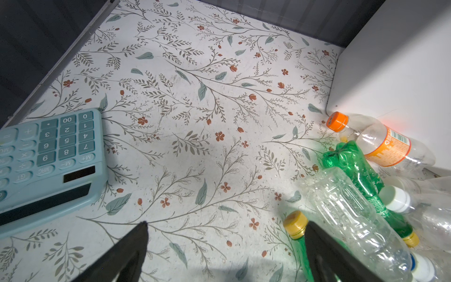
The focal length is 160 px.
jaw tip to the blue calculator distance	224 millimeters.
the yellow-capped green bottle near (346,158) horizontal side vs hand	Right.
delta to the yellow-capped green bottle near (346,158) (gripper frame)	182 millimeters to the right / 38 millimeters down / 136 millimeters forward.
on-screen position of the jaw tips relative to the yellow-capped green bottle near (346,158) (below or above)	Below.
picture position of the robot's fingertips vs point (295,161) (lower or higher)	Lower.
